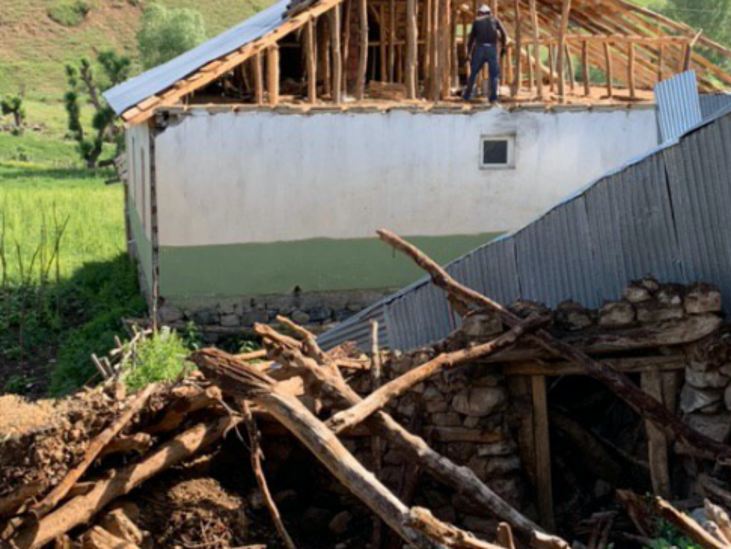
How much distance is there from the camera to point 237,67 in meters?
18.4

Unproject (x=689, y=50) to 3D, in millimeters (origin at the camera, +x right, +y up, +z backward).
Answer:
(4888, 3375, -18954)

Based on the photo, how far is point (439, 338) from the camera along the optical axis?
1137 centimetres

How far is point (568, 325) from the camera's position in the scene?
9.63m

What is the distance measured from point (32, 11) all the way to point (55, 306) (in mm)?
60891

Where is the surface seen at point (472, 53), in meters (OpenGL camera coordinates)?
(1.52, 3.13, -17.97)

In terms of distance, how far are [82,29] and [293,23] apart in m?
62.7

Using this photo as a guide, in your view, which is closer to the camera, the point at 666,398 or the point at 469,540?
the point at 469,540

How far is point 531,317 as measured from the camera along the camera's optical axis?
9.43 m

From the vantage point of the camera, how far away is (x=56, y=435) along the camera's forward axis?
305 inches

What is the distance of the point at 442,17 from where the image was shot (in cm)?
1831

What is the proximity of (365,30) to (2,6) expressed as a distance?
210 feet

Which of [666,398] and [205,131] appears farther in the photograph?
[205,131]

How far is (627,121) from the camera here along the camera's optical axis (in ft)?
62.0

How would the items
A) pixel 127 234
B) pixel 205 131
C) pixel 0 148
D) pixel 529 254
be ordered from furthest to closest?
1. pixel 0 148
2. pixel 127 234
3. pixel 205 131
4. pixel 529 254

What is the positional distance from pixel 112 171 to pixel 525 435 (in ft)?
111

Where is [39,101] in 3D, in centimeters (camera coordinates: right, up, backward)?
(-1606, 855, -6396)

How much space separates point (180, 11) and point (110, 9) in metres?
21.2

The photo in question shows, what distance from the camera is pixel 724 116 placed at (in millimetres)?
9544

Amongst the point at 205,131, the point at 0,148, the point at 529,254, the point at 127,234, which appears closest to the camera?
the point at 529,254

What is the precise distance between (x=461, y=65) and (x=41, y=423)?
14.4 metres

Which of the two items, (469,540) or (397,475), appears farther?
(397,475)

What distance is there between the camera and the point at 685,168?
9.79 m
